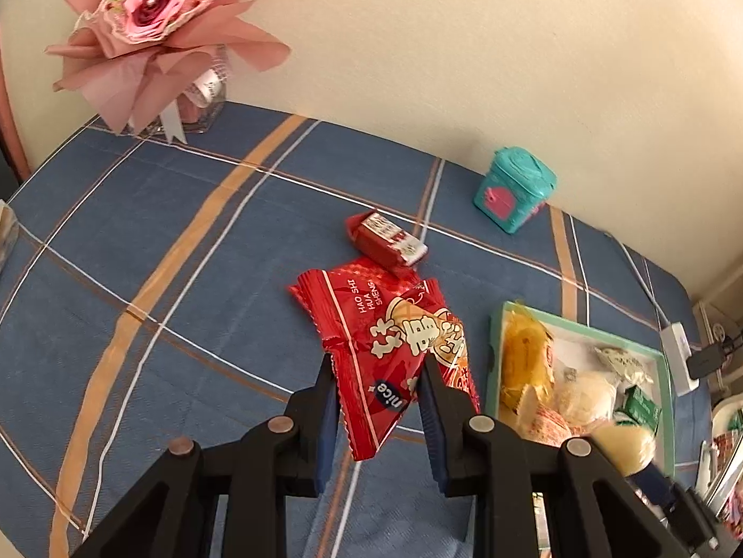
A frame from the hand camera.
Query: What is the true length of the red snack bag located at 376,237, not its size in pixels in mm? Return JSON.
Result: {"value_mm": 79}
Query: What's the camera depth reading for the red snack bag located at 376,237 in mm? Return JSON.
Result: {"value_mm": 312}
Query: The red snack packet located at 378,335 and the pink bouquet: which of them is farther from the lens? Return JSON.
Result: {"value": "pink bouquet"}
